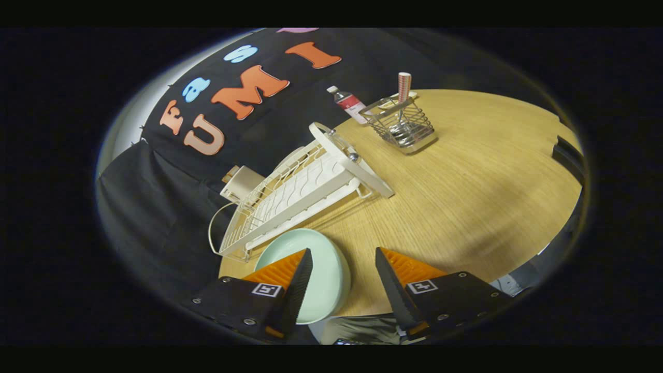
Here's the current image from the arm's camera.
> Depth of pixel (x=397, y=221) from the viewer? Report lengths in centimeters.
17.6 cm
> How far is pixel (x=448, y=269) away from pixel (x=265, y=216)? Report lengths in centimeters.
39.3 cm
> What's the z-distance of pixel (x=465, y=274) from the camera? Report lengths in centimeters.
6.7 cm
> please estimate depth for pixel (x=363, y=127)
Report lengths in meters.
0.479 m
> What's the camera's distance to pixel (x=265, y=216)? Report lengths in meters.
0.392 m
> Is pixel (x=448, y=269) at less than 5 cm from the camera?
nope
